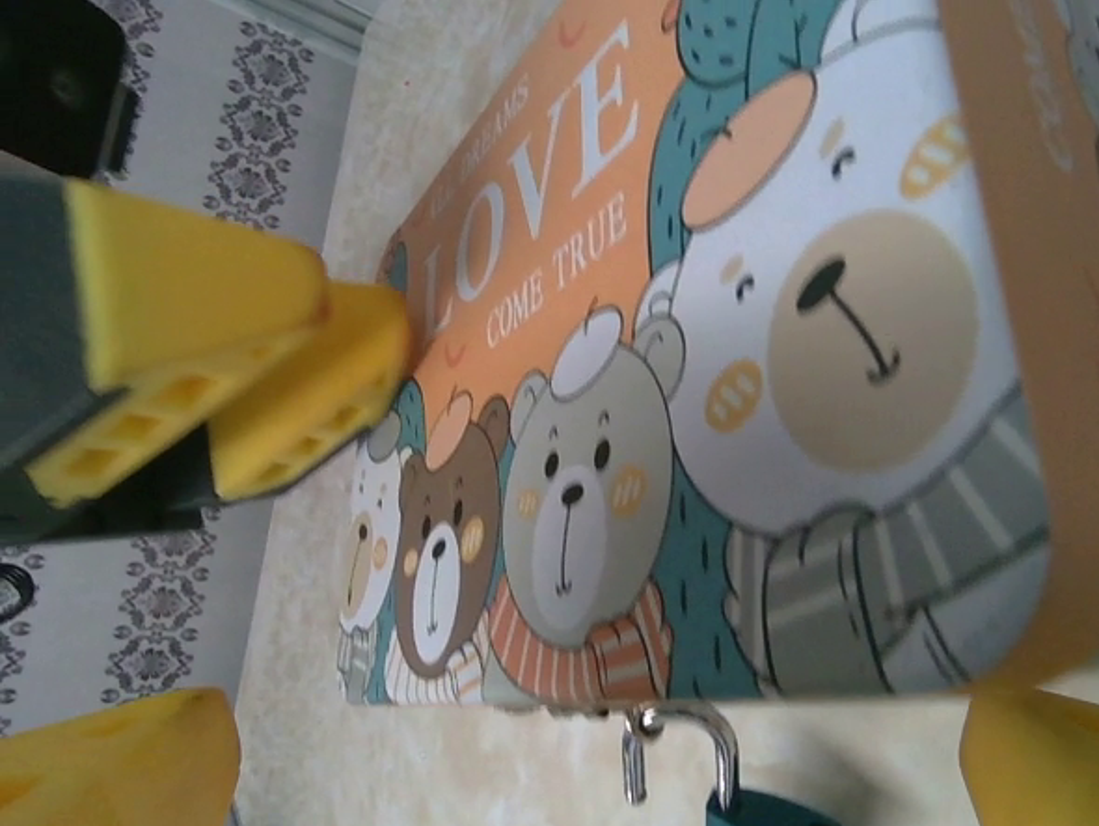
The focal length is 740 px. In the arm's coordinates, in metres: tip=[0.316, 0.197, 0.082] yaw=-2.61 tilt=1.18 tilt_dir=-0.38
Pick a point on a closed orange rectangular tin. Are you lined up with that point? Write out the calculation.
Closed orange rectangular tin: pixel (746, 366)
Going straight down, the gripper lands at: (601, 725)
Offset right in the picture ≈ 0.032 m
Offset up in the picture ≈ 0.037 m
Picture right, in the arm's axes = (cos(yaw), sin(yaw)) = (cos(-2.61), sin(-2.61)) = (-0.862, -0.507)
Picture up, in the arm's axes = (-sin(yaw), cos(yaw)) = (0.507, -0.862)
Move = offset right × picture right + offset up × picture up = 0.032 × (-0.862, -0.507) + 0.037 × (0.507, -0.862) = (-0.009, -0.048) m
New position = tip + move = (0.316, 0.197) + (-0.009, -0.048) = (0.307, 0.149) m
Length of the move = √((-0.009)² + (-0.048)²) = 0.049 m
Lined up (within 0.02 m)? 0.049 ≥ 0.02, so no
